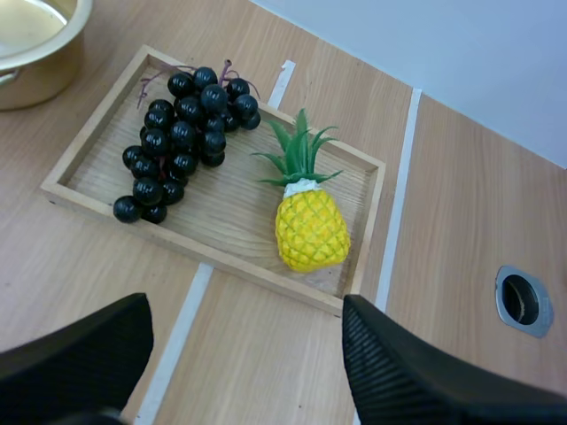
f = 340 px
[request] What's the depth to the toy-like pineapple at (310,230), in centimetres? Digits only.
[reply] 26.1
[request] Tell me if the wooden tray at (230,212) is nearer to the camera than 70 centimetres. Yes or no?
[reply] Yes
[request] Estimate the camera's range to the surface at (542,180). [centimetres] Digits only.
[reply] 46.8
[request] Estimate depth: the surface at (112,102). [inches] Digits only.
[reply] 11.2
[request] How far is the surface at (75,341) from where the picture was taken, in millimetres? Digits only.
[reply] 77
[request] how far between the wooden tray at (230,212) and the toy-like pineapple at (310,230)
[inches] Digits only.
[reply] 3.2
